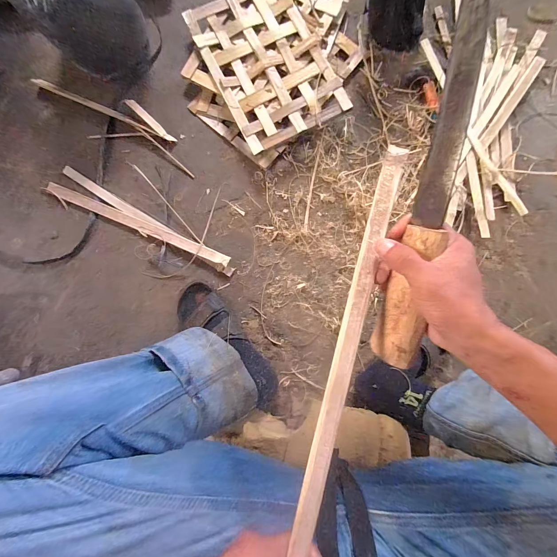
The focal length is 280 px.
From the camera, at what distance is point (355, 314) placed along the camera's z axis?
0.254 metres

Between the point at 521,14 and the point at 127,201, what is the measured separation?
0.982m

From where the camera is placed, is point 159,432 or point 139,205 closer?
point 159,432

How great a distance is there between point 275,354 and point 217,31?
27.34 inches

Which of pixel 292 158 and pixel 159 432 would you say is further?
pixel 292 158

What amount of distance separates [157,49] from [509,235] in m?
0.851

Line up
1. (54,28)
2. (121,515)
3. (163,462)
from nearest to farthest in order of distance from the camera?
(121,515), (163,462), (54,28)

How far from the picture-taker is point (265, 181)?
59.8cm

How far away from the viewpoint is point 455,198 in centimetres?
57.4

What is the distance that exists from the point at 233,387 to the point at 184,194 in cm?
40.6

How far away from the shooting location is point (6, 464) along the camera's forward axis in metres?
0.219

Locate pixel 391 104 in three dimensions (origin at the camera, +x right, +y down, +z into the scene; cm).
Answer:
(25.0, -38.7, 59.1)

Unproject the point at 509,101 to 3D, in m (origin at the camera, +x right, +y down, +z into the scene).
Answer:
(0.494, -0.381, 0.568)

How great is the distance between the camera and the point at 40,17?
0.438 meters

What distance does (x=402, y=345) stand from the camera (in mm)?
256

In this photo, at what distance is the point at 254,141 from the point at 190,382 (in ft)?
1.493

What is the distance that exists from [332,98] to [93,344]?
73.4 cm

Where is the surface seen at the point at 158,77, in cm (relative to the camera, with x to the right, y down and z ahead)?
(-25.4, -43.0, 57.8)

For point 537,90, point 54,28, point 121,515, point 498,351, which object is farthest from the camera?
point 537,90

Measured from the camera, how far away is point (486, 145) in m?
0.561

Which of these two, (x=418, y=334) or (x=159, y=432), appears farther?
(x=159, y=432)

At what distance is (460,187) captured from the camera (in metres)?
0.566

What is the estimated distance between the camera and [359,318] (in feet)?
0.830
